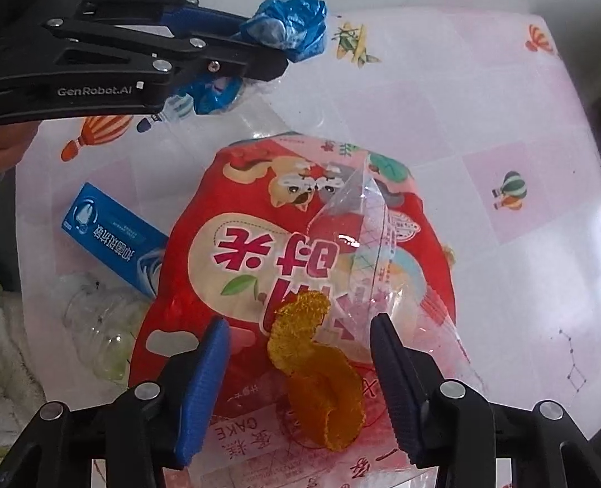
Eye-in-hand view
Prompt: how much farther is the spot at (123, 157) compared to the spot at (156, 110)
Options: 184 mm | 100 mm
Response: 184 mm

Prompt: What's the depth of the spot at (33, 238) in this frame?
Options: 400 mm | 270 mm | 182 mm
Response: 270 mm

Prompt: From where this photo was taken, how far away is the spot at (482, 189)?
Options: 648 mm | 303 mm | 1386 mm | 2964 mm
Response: 303 mm

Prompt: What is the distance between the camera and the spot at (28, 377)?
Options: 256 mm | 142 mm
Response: 256 mm

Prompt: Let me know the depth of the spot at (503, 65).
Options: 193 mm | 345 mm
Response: 345 mm

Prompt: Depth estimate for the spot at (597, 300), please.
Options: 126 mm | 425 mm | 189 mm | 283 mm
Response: 283 mm

